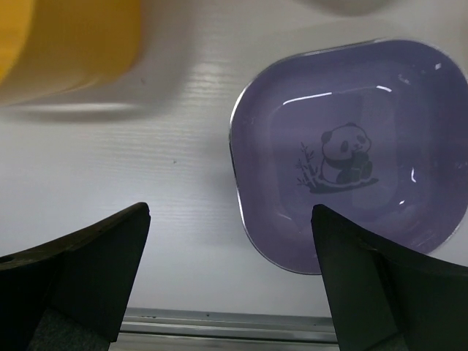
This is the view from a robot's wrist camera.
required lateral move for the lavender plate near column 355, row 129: right
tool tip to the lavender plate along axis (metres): 0.07
